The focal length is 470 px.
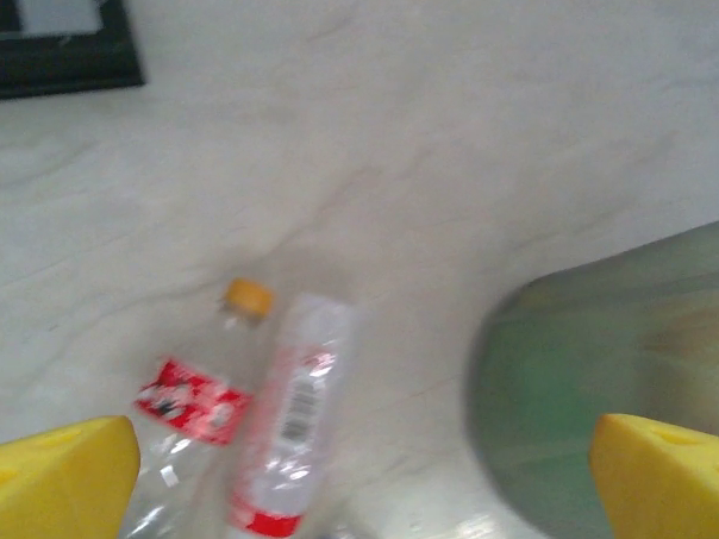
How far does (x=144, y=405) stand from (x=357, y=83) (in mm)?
287

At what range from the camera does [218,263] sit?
0.330m

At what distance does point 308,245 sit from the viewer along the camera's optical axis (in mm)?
350

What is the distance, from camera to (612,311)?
25.7 cm

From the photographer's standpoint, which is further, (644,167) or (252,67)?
(644,167)

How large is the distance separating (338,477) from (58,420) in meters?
0.184

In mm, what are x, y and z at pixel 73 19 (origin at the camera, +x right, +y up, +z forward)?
(-181, 158, 290)

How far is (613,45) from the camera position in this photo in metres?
0.474

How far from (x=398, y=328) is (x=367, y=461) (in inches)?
3.86

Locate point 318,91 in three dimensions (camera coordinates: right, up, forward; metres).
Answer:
(-0.033, 0.144, 0.374)

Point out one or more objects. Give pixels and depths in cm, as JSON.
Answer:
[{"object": "red-labelled bottle", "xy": [194, 399], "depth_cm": 25.6}]

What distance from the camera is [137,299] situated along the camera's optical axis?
0.312m

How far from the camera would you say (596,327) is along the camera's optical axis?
264 mm

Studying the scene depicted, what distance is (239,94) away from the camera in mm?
355

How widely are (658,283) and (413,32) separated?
29.6cm

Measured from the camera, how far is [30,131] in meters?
0.310

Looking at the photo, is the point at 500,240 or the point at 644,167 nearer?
the point at 500,240

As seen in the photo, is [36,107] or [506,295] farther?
[506,295]
